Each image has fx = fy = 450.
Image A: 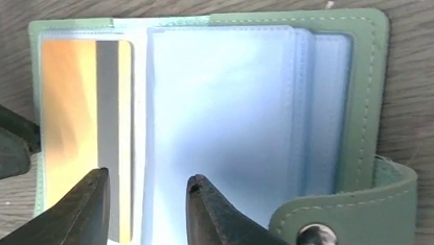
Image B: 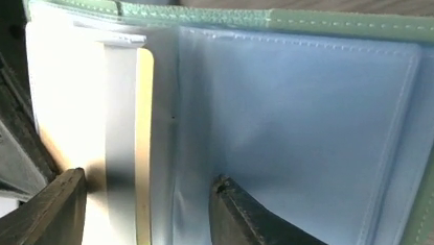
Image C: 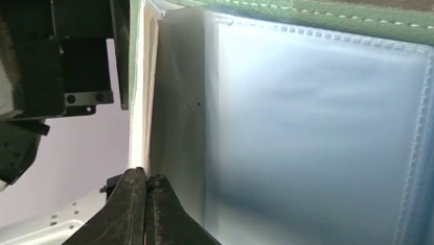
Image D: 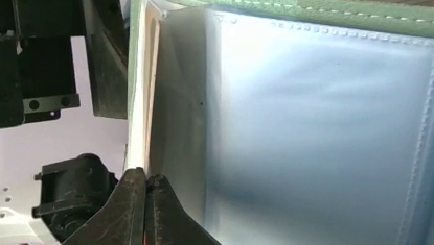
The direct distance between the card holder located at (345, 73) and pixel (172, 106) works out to 0.055 m.
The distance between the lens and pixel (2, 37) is 0.246 m.
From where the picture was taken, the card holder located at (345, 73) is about 0.106 m away.
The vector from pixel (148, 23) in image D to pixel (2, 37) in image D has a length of 0.150 m.
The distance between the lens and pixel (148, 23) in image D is 0.137 m.
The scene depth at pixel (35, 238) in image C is 0.455 m.
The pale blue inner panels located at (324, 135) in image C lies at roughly 0.109 m from the camera.
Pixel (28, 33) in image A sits 0.220 m from the camera.
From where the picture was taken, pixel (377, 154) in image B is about 0.119 m away.
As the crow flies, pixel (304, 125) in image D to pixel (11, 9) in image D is 0.206 m.
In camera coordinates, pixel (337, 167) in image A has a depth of 0.139 m.
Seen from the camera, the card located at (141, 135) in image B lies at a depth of 0.127 m.
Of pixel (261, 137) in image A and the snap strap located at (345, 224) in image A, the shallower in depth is the snap strap located at (345, 224) in image A.
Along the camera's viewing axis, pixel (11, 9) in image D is 0.250 m out.
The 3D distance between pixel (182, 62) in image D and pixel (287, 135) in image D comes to 0.039 m.
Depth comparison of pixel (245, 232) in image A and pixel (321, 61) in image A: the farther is pixel (321, 61) in image A.
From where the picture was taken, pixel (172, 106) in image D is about 0.141 m away.
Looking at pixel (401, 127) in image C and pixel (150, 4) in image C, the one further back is pixel (150, 4) in image C.
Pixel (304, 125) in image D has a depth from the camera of 0.115 m.
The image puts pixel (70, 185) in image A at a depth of 0.204 m.
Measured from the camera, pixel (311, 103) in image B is 0.122 m away.
